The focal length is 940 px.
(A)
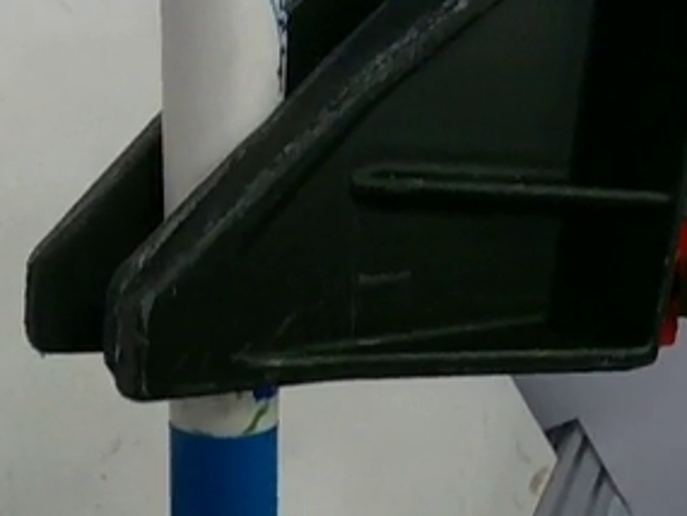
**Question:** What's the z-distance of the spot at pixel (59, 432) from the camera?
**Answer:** About 354mm

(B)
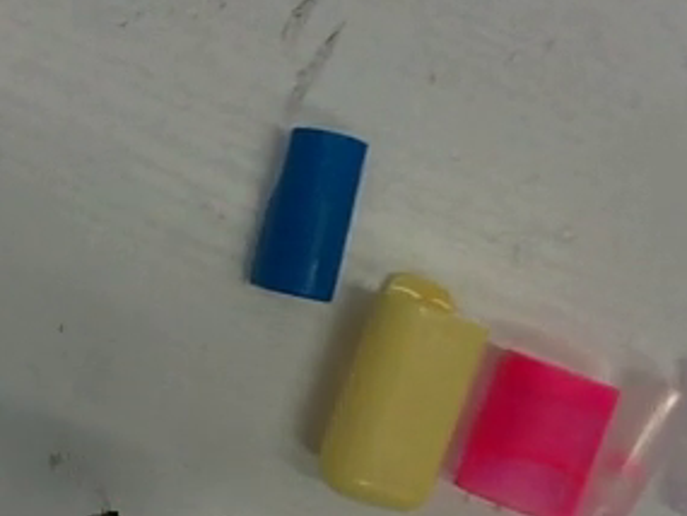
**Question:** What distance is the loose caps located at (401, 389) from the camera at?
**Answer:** About 178mm

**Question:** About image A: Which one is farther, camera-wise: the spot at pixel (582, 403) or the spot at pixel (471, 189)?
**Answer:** The spot at pixel (582, 403)

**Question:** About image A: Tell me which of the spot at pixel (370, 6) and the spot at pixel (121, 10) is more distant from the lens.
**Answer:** The spot at pixel (121, 10)

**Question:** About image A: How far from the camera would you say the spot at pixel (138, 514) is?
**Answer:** About 366mm

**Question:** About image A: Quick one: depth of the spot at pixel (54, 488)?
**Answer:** About 339mm

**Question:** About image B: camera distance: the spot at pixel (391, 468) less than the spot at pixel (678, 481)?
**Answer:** Yes

